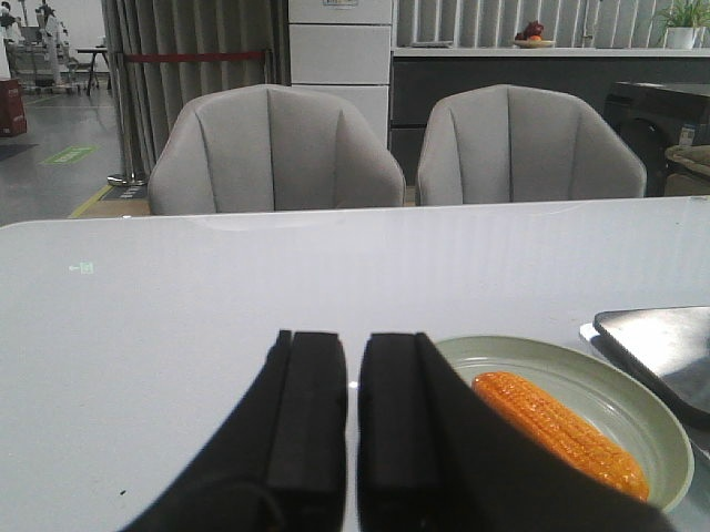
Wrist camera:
* **the surface at (357, 201) depth (from camera):** 111.2 cm.
* **foreground pick, the surface at (381, 151) vs the surface at (259, 443):** The surface at (259, 443).
* **greater camera distance (the surface at (190, 102), the surface at (465, 365)):** The surface at (190, 102).
